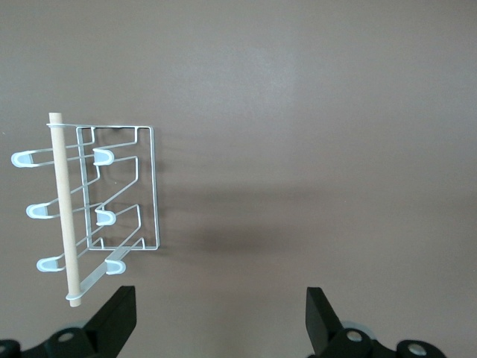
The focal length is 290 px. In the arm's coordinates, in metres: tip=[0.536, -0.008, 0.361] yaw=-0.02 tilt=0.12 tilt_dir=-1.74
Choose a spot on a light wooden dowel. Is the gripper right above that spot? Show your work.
Light wooden dowel: pixel (62, 175)
Going straight down, the gripper lands at: (238, 175)
Offset right in the image ~ -0.207 m
Offset up in the image ~ 0.036 m
Image right, in the arm's axes = (cos(yaw), sin(yaw)) = (cos(-0.02), sin(-0.02)) = (1.000, -0.020)
Image up, in the arm's axes = (-sin(yaw), cos(yaw)) = (0.020, 1.000)
Move = offset right * image right + offset up * image up = -0.207 * (1.000, -0.020) + 0.036 * (0.020, 1.000) = (-0.206, 0.040) m
New position = tip + move = (0.536, -0.008) + (-0.206, 0.040) = (0.330, 0.032) m
Distance to move = sqrt((-0.206)**2 + 0.040**2) = 0.210 m
Lined up (within 0.02 m)? 0.210 >= 0.02, so no
